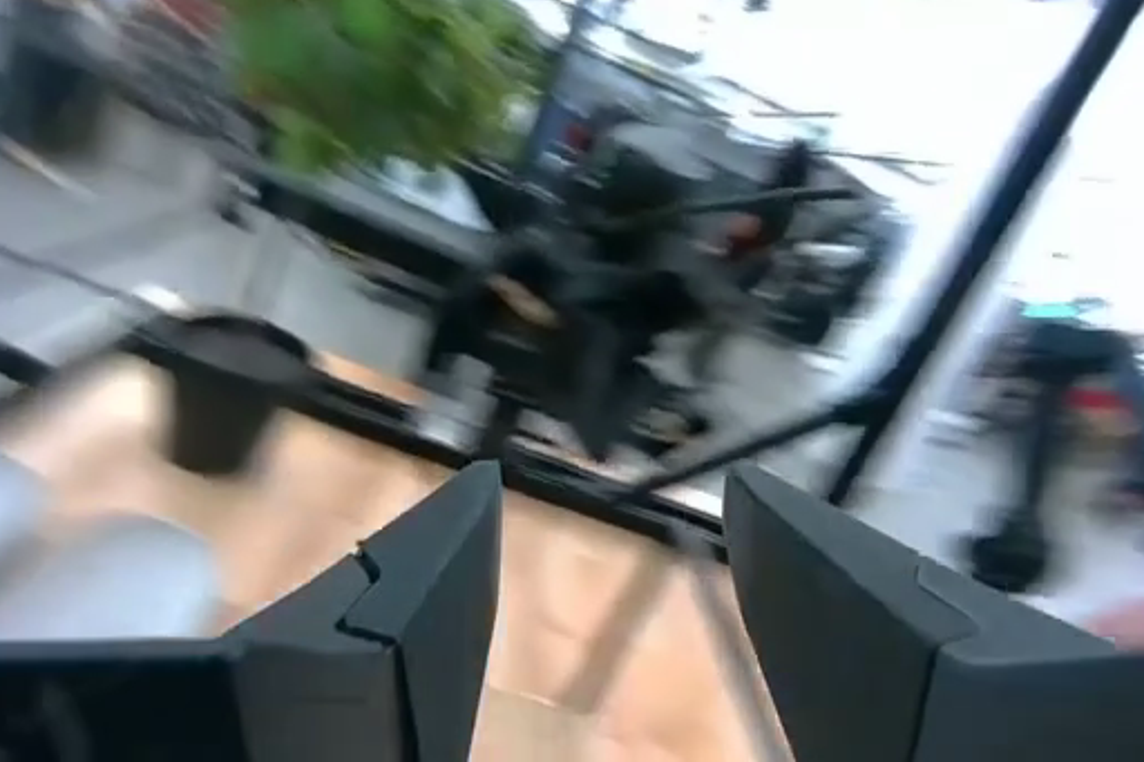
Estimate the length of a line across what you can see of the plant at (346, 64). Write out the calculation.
Actual size ≈ 21.6 cm
Endpoints: (237, 64), (535, 64)
Apparent size = 535 − 237 = 298 px
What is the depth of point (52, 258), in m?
2.722
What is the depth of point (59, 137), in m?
3.816
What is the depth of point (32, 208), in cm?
307.4
